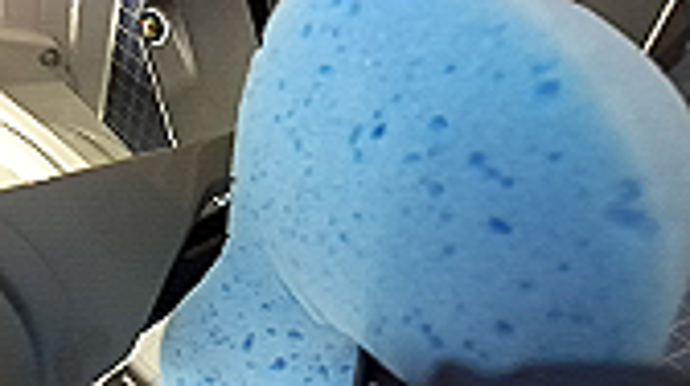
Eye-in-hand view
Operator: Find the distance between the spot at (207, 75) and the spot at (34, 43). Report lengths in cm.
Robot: 58.6 cm
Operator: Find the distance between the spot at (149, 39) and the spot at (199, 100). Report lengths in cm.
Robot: 12.4 cm
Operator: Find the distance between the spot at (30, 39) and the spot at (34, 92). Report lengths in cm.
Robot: 12.0 cm
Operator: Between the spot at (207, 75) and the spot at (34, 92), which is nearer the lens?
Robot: The spot at (207, 75)
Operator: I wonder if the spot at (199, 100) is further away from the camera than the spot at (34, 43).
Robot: No
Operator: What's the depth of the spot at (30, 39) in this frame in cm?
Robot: 81.0 cm
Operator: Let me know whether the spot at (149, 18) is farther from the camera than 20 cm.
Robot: Yes
